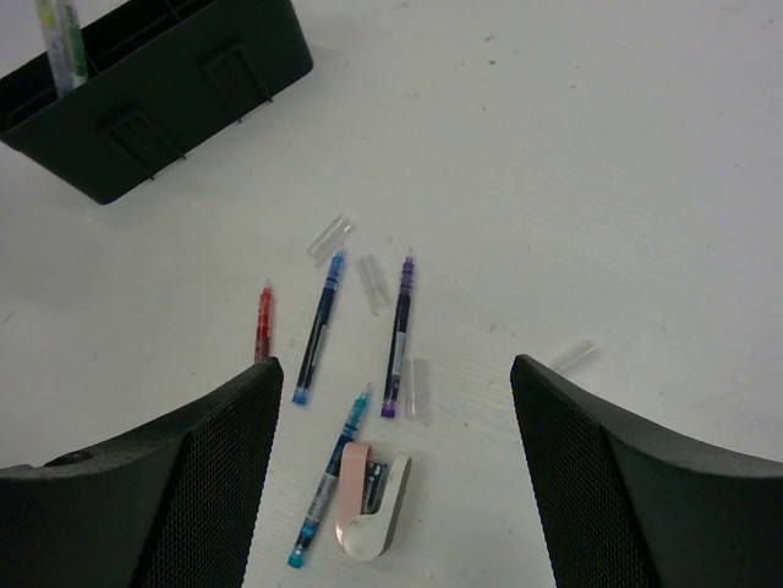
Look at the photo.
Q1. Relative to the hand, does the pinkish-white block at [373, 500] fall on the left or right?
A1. Left.

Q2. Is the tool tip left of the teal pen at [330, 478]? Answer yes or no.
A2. No.

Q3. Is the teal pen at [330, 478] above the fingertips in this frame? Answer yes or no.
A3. No.

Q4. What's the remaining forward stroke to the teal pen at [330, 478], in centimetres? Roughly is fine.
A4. Around 3 centimetres.

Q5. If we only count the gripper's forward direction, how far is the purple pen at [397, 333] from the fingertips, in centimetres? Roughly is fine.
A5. Around 12 centimetres.

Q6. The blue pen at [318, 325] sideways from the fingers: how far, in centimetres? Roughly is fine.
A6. 6 centimetres to the left.

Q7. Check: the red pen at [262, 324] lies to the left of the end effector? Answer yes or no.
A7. Yes.

